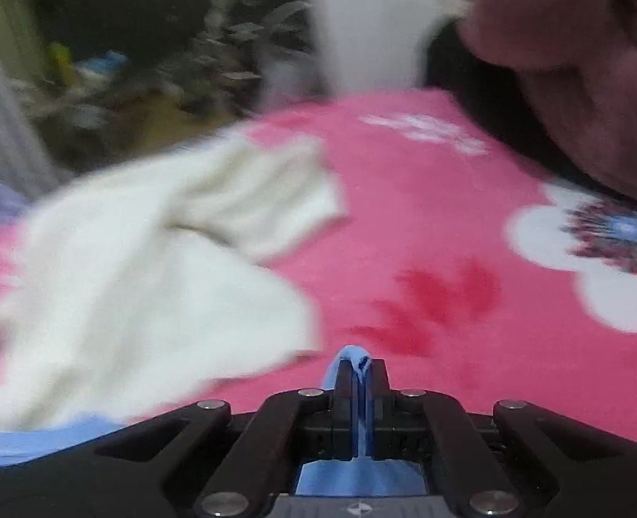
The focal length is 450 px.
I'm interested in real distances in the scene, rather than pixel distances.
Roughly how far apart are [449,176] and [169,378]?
0.337 metres

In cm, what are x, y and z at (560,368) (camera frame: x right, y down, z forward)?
(15.8, 7.3, 26.8)

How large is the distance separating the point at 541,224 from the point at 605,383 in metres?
0.172

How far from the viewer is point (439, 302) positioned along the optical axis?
1.090 ft

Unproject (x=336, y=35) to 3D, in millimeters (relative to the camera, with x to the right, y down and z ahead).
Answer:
(48, -715, 1355)

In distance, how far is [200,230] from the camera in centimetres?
44.8

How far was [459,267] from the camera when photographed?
35.5 centimetres

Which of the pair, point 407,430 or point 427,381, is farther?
point 427,381

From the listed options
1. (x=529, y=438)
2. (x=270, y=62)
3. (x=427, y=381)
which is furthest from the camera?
(x=270, y=62)

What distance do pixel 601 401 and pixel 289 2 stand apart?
5.807ft

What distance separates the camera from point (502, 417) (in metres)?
0.079

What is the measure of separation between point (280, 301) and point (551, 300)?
0.212 m

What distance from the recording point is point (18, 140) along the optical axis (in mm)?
1312

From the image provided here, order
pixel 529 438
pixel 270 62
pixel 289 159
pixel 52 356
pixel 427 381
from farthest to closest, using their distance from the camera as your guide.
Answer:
pixel 270 62 → pixel 289 159 → pixel 52 356 → pixel 427 381 → pixel 529 438

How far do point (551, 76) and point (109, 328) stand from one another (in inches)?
18.96

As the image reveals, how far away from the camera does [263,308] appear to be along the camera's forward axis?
0.371 meters

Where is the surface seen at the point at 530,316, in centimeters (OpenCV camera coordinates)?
(15.1, 4.2, 30.4)

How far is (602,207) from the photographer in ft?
1.246

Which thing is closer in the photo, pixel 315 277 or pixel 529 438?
pixel 529 438

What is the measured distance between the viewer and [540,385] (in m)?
0.261

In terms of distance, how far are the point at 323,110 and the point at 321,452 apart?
0.625 meters

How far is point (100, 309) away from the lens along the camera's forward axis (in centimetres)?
40.3
